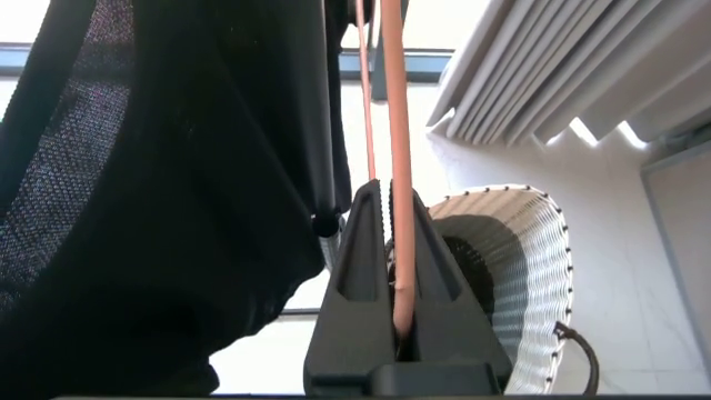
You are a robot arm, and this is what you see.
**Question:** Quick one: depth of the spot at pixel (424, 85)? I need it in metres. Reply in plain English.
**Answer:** About 1.49 m.

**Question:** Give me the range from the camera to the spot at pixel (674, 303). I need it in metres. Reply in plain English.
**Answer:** About 1.32 m.

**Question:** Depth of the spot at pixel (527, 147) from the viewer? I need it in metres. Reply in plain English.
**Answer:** It's 1.47 m away.

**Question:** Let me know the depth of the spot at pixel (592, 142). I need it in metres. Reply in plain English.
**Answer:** Close to 1.49 m.

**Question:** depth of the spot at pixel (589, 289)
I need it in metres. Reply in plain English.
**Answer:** Roughly 1.35 m from the viewpoint.

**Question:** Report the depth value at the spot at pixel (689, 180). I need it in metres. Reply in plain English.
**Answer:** Around 1.32 m.

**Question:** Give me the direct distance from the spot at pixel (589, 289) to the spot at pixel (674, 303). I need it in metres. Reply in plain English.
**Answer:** The distance is about 0.31 m.

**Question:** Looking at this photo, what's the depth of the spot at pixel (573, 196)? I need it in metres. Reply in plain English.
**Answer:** 1.43 m from the camera.

